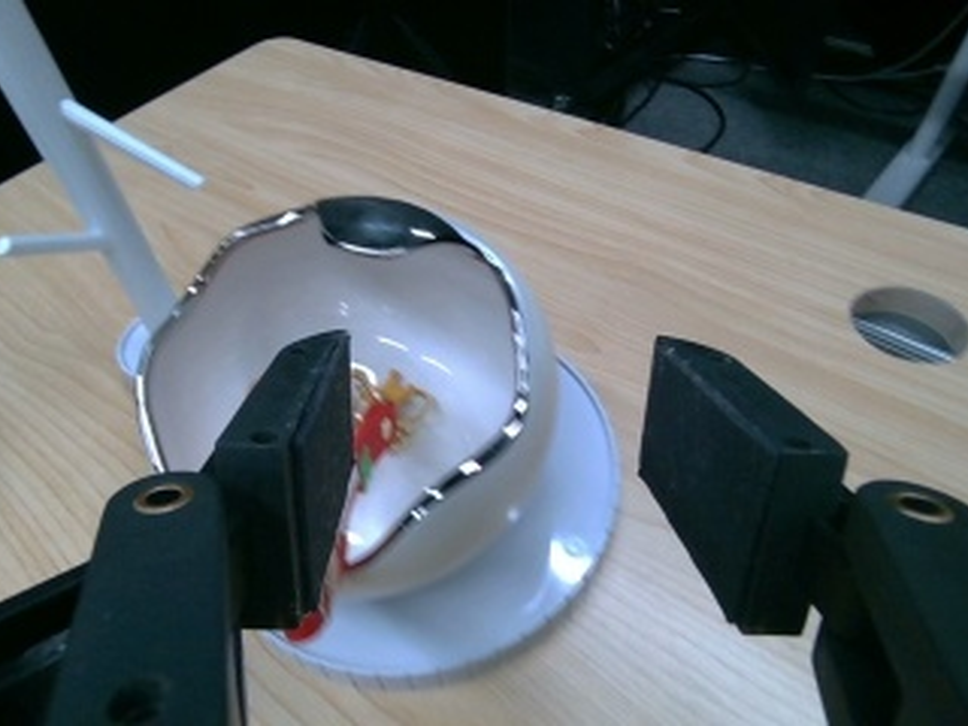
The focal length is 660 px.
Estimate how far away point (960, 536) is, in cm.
6.2
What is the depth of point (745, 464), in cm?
7.7
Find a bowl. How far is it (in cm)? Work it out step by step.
Position in the image: (355, 282)
Endpoints: (201, 275), (531, 494)
Apparent size = √((531 - 201)² + (494 - 275)²) = 396 px
Actual size ≈ 13.7 cm
Distance = focal length × actual size / apparent size = 660 × 13.7 / 396 = 22.8 cm
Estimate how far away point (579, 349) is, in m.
0.315
